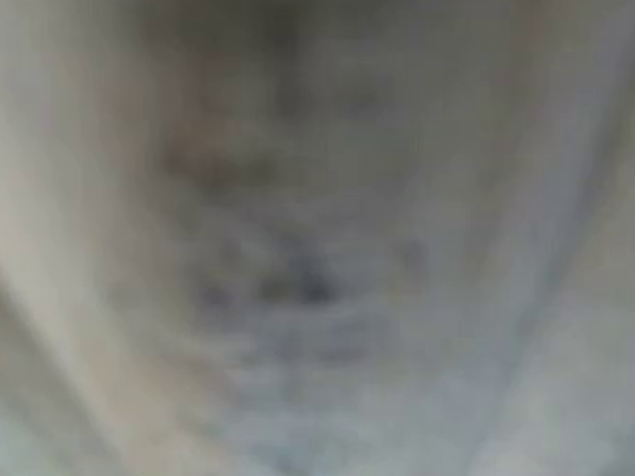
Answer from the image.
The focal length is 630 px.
Q: What's the distance between the spot at (489, 313) and the leg @ (302, 206) (cm)? Answer in JSON.
A: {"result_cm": 1.4}
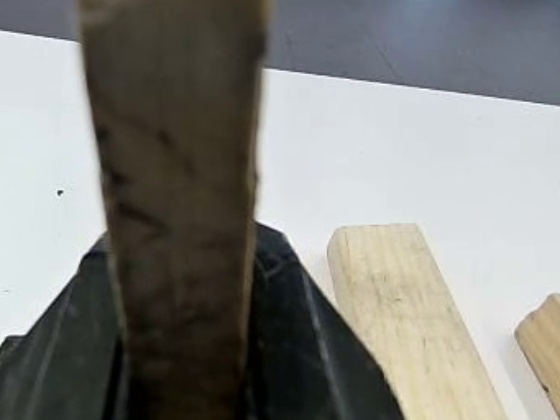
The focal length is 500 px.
Q: What's the distance between the spot at (64, 315) and the spot at (375, 215) (cm)? Answer in JSON.
A: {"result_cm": 19.7}
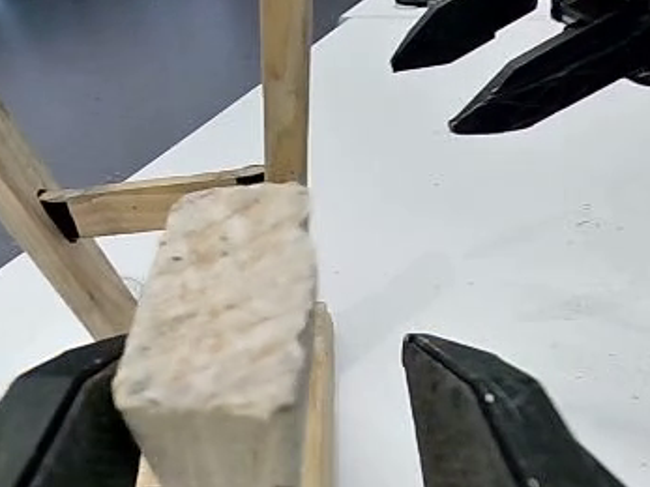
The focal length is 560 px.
Q: What's the distance between the spot at (281, 236) and the spot at (446, 383) (cm)? Answer in JSON.
A: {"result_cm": 3.5}
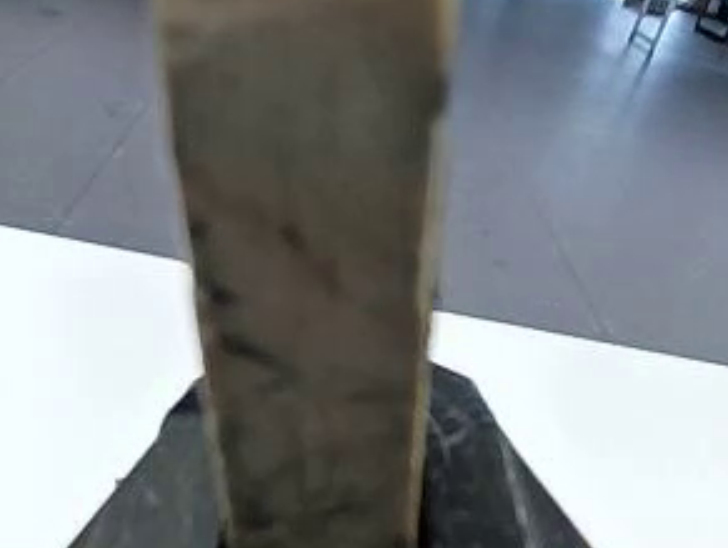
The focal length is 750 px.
Q: What's the distance between the spot at (534, 526) and the spot at (714, 504) (cm)? Answer in JSON.
A: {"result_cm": 35.2}
